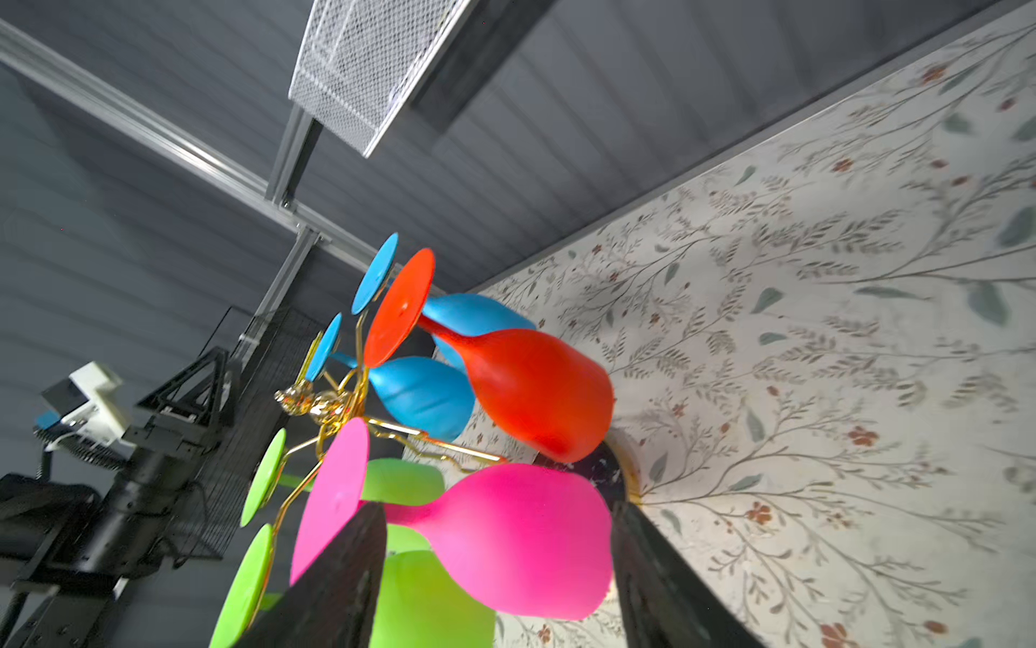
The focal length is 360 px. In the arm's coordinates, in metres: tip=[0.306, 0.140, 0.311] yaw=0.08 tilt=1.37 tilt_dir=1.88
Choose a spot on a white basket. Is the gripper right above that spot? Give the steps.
White basket: pixel (372, 44)
Going straight down, the gripper lands at: (839, 632)
Error right in the image ≈ -0.063 m
Error up in the image ≈ 0.430 m
Image right, in the arm's axes = (cos(yaw), sin(yaw)) = (cos(0.08), sin(0.08)) = (0.997, 0.080)
Image up, in the arm's axes = (-sin(yaw), cos(yaw)) = (-0.080, 0.997)
Move = error right × image right + error up × image up = -0.063 × (0.997, 0.080) + 0.430 × (-0.080, 0.997) = (-0.097, 0.424) m
New position = tip + move = (0.306, 0.140) + (-0.097, 0.424) = (0.209, 0.564) m
Length of the move = √((-0.097)² + 0.424²) = 0.435 m
Lined up (within 0.02 m)? 0.435 ≥ 0.02, so no
